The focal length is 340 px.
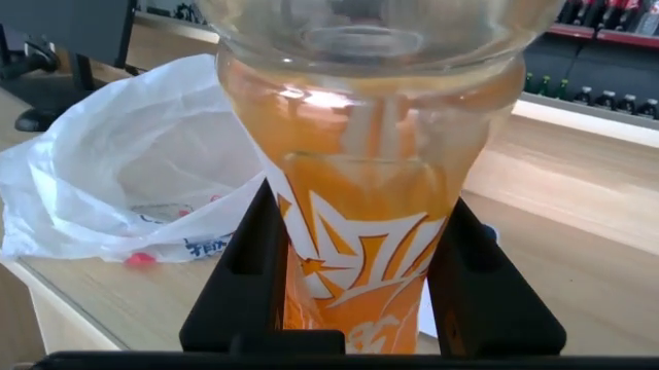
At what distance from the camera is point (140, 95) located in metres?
0.387

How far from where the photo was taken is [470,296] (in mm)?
75

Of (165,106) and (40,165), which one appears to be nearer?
(40,165)

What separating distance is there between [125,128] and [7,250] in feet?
0.581

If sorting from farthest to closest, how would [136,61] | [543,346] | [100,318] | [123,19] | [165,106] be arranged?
1. [136,61]
2. [123,19]
3. [165,106]
4. [100,318]
5. [543,346]

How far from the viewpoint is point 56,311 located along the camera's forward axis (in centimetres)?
27.3

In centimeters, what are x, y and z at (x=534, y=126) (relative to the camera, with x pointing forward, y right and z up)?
(48.8, 29.9, 8.3)

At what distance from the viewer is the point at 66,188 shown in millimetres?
281

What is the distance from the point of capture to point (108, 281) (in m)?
0.301

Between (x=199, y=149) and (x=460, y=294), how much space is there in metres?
0.446

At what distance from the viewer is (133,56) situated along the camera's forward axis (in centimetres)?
75.5

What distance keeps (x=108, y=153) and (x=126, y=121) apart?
1.65 inches

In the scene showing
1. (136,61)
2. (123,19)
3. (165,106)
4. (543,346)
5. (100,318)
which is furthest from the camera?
(136,61)

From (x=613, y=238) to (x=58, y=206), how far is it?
674 mm

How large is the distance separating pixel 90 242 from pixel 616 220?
2.119 ft

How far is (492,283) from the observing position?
3.04 inches

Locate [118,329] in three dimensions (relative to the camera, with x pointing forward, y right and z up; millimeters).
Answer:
(262, -166, -115)

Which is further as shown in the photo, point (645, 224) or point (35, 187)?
point (645, 224)

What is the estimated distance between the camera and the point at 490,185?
1.757 ft

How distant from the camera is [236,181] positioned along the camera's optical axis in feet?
1.495

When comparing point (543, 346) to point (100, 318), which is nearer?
point (543, 346)

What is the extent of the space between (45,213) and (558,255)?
1.889 ft

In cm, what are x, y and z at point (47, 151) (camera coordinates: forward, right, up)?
(31.0, -26.3, 3.0)
